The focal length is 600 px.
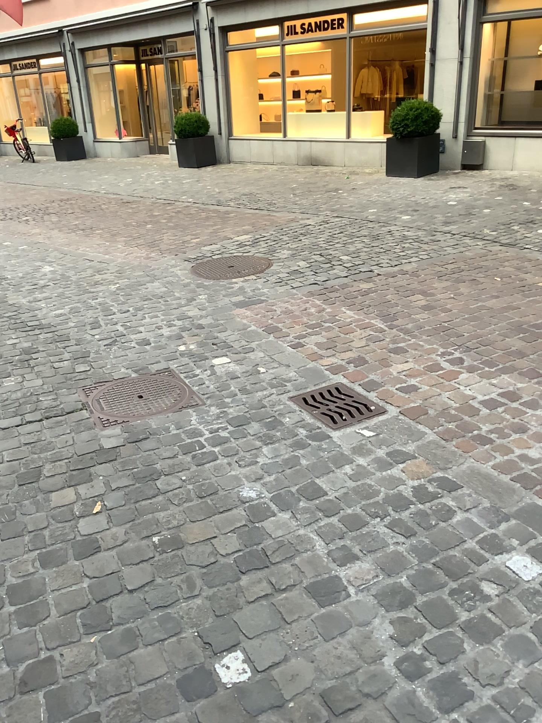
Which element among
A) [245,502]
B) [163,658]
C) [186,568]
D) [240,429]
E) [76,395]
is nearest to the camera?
[163,658]

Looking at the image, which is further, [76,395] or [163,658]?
[76,395]

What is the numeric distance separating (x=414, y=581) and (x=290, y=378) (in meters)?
1.52

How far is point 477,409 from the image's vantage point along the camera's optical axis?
2.66m

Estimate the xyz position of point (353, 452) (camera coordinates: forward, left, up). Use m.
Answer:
(2.43, -0.34, -0.40)

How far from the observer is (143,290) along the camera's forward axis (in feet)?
15.5

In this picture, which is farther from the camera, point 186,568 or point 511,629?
point 186,568

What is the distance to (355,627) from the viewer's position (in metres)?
1.60

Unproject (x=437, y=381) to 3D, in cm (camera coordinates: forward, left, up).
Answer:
(296, -83, -14)

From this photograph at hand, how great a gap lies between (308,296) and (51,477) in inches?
99.1

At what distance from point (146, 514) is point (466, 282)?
10.4 ft

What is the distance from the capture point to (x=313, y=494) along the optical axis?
7.13 feet

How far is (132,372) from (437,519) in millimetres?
1874

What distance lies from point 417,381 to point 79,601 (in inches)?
74.4

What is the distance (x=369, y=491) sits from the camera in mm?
2168

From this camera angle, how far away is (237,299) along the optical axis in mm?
4426

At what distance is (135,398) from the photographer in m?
2.95

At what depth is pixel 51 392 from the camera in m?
3.04

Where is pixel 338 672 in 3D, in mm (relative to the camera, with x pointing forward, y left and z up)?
(1481, -170, -787)

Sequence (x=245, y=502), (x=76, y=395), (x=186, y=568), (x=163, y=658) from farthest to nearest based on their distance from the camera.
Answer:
(x=76, y=395) > (x=245, y=502) > (x=186, y=568) > (x=163, y=658)

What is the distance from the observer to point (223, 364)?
131 inches

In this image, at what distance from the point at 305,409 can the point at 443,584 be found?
1.19 m
